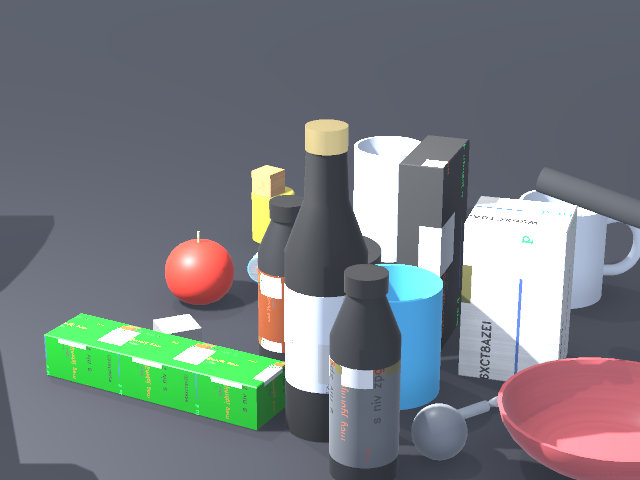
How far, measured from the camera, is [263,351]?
3.765 ft

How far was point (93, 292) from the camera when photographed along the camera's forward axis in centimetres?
129.0

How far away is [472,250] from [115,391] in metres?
0.298

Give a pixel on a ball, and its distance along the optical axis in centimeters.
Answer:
[439,431], 98.4 centimeters

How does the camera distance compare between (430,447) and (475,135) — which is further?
(475,135)

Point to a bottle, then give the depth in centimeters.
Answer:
(317, 277), 98.4 centimeters

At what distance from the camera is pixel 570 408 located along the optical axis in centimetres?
105.5

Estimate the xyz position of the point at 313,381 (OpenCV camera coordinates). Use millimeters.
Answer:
(-5, 101, 1013)

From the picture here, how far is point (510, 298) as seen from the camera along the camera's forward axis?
3.598 feet

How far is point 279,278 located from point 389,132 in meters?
0.691

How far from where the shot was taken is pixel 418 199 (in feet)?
3.681

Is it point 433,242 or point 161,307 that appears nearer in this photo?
point 433,242

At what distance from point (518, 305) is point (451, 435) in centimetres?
15.4

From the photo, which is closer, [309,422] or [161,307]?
[309,422]

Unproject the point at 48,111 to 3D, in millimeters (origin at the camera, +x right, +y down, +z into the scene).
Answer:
(-357, -169, 1861)

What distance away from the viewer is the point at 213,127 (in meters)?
1.793

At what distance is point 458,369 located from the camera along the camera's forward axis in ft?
3.709

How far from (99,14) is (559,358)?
1.524 meters

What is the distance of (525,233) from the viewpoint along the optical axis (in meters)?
1.075
